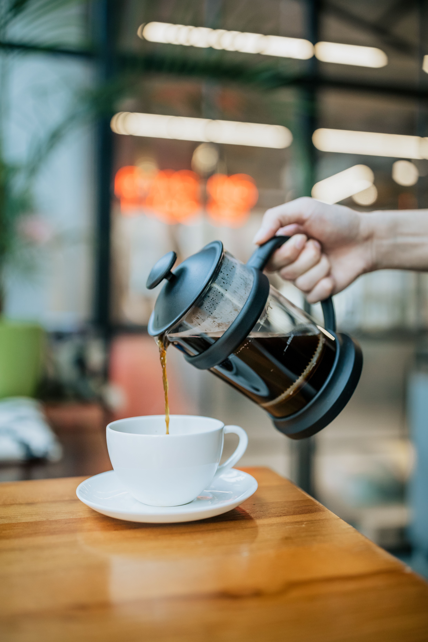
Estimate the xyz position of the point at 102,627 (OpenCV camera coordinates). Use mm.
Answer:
(-66, 182, 309)

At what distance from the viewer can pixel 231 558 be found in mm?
400

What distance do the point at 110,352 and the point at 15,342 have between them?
3.48 feet

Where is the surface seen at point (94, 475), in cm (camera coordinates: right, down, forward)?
(-13, 17, 58)

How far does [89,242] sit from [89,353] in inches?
26.4

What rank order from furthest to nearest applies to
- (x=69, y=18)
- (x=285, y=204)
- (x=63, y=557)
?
(x=69, y=18), (x=285, y=204), (x=63, y=557)

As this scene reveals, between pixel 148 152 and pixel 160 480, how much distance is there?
95.5 inches

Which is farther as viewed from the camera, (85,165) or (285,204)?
(85,165)

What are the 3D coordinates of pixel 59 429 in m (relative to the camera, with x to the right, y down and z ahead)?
(-0.44, 0.31, 1.49)

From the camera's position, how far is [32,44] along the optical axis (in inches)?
62.1

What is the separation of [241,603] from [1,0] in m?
1.69

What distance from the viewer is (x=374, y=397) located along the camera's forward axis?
109 inches

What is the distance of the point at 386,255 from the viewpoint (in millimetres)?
947

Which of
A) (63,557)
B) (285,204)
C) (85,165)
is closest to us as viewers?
(63,557)

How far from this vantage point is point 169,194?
269 centimetres

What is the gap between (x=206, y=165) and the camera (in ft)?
9.00

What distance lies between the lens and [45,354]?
2.04 metres

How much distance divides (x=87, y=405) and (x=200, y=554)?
1575mm

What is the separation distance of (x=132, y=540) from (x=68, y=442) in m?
0.94

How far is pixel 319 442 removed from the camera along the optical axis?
2.74m

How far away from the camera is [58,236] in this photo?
91.0 inches

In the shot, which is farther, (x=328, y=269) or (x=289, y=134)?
(x=289, y=134)

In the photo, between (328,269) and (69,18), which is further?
(69,18)
